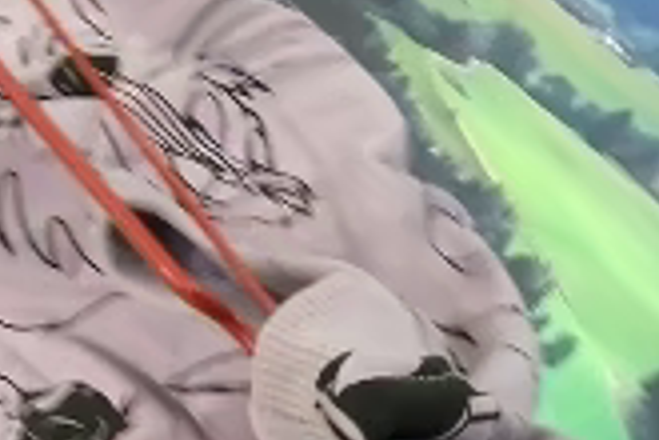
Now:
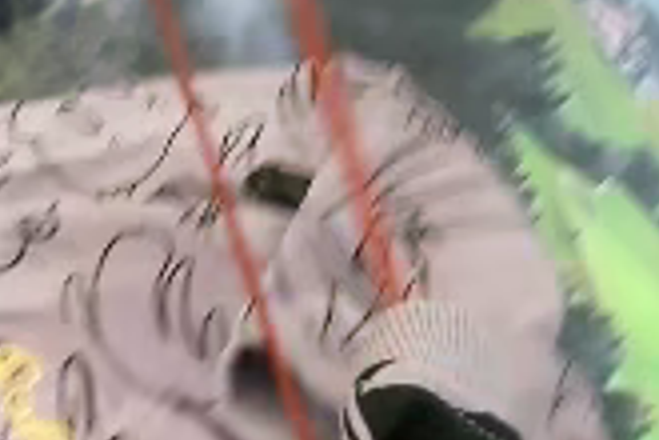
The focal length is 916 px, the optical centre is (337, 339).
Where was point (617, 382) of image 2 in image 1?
[514, 247]
